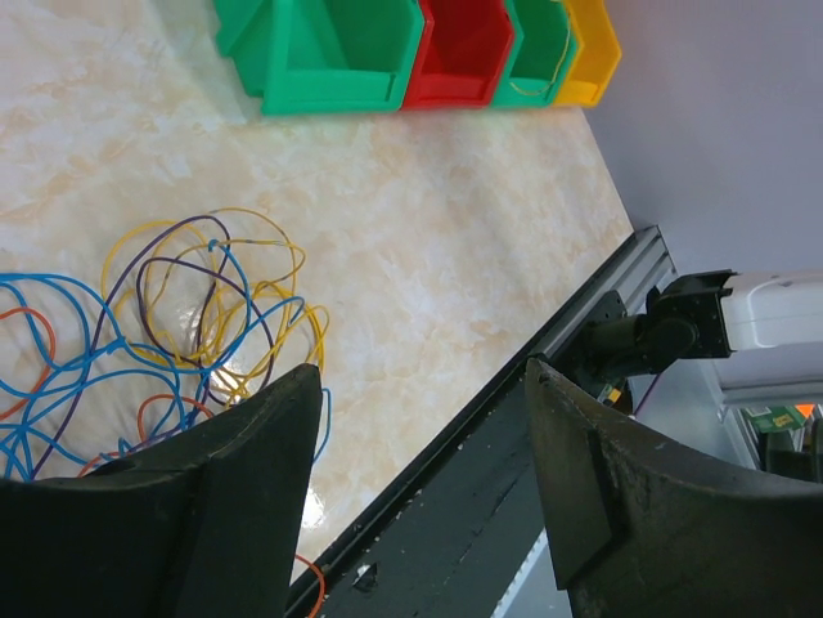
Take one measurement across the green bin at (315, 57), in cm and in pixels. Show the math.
Physical size ≈ 12.7 cm
Edges: (230, 57), (414, 57)
Size in pixels = 414 − 230 = 184 px
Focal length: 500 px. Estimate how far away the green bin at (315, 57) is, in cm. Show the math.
Depth = focal length × physical size ÷ size in pixels = 500 × 12.7 ÷ 184 = 34.5 cm
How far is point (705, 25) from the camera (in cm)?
61.9
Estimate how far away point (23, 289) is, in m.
0.235
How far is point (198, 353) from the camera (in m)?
0.279
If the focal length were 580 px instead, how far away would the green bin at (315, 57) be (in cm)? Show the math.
Depth = focal length × physical size ÷ size in pixels = 580 × 12.7 ÷ 184 = 40.0 cm
